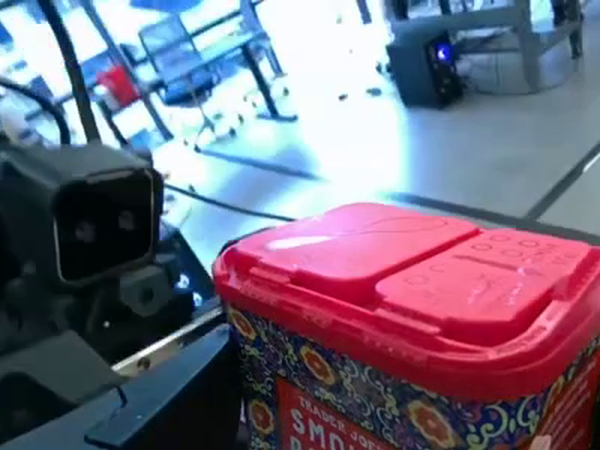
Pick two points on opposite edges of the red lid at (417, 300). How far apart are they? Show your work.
Real size ≈ 6.5 cm
Endpoints: (216, 261), (594, 335)
Size in pixels = √((594 − 216)² + (335 − 261)²) = 385 px
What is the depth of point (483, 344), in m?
0.065
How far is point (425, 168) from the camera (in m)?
3.114
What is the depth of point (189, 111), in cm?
491.5
